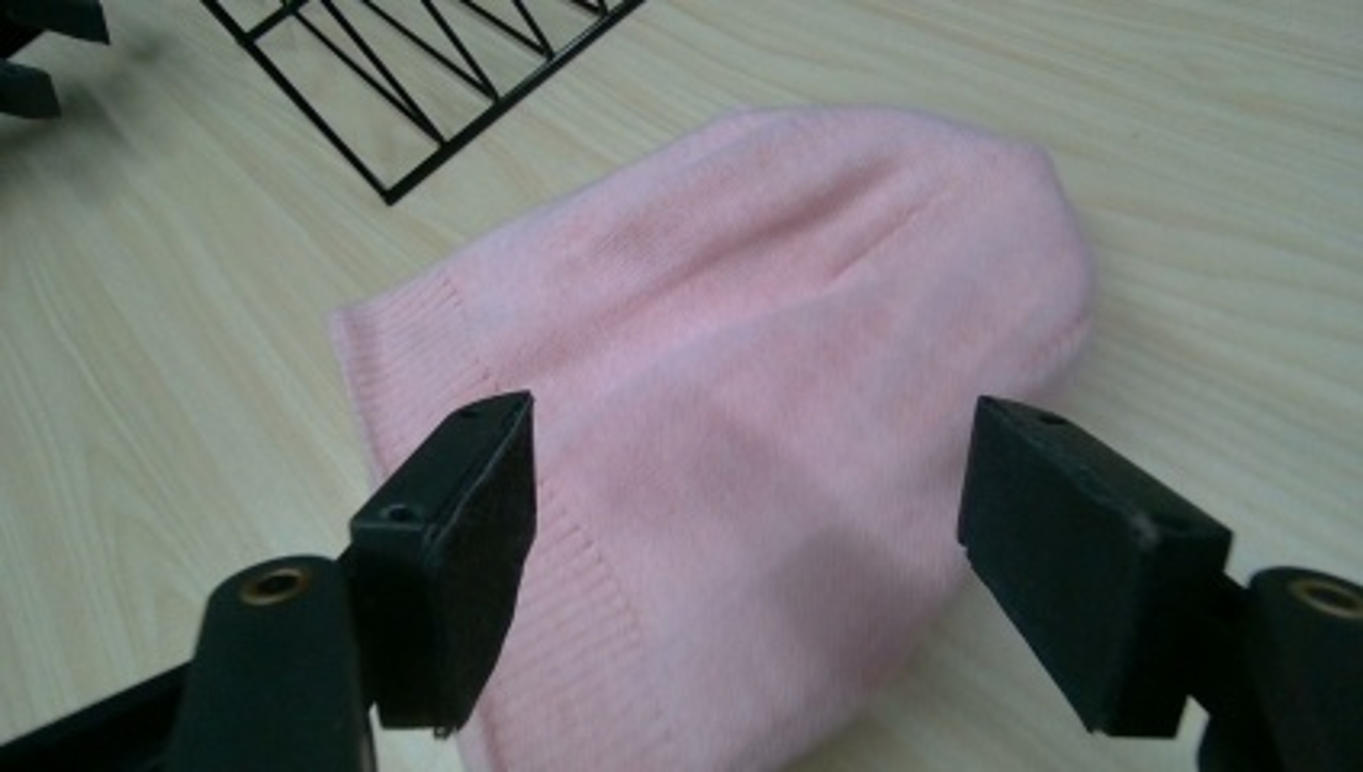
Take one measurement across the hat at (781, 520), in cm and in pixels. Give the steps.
Actual size ≈ 15.8 cm
Edges: (661, 153), (846, 719)
Size in pixels = √((846 − 661)² + (719 − 153)²) = 595 px
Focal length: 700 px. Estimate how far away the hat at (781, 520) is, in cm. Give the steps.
Depth = focal length × actual size / size in pixels = 700 × 15.8 / 595 = 18.6 cm
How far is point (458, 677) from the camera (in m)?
0.071
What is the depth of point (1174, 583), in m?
0.066
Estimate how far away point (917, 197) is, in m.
0.184
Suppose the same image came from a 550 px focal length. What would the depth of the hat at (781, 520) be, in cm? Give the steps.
Depth = focal length × actual size / size in pixels = 550 × 15.8 / 595 = 14.6 cm
